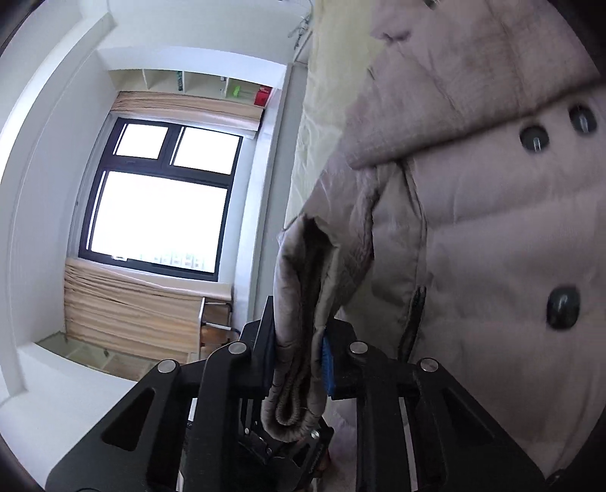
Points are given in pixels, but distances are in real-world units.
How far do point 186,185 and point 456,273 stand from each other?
3.056 metres

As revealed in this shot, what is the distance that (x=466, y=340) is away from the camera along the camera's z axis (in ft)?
0.487

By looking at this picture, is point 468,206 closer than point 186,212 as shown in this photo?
Yes

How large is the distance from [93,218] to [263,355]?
3363mm

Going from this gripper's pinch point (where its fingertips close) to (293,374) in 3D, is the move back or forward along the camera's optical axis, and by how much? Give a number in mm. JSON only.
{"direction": "back", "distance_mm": 35}

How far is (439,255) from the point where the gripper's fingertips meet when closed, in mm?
154

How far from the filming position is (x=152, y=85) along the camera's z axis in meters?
2.221

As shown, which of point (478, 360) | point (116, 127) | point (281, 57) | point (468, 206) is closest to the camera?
point (478, 360)

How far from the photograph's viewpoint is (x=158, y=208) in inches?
100.81

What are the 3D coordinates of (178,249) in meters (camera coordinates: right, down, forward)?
(-1.414, 0.045, 2.612)

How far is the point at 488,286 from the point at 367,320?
17.1 centimetres

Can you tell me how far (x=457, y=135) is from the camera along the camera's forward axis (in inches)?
6.95

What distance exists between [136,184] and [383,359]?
329.1 centimetres

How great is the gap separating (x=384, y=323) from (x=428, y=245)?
0.106 metres

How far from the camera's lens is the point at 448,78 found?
172 mm

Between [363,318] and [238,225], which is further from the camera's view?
[238,225]

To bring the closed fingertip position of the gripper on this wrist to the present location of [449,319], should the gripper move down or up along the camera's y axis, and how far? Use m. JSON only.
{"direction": "down", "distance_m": 0.030}

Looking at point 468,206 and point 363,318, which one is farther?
point 363,318

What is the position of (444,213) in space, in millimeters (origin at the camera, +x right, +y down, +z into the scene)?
(146, -31, 196)

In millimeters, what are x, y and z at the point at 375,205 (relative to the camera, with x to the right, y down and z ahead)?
(108, -55, 305)

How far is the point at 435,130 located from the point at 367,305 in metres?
0.232

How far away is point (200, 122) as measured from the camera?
261.2 centimetres

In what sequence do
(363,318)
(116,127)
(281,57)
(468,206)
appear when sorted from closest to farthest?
(468,206) < (363,318) < (281,57) < (116,127)

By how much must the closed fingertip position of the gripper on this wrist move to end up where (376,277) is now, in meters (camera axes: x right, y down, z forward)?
(0.100, 0.004, 0.153)

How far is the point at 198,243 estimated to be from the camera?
2.701 meters

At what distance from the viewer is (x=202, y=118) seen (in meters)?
2.556

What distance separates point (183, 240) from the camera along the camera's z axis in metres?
2.641
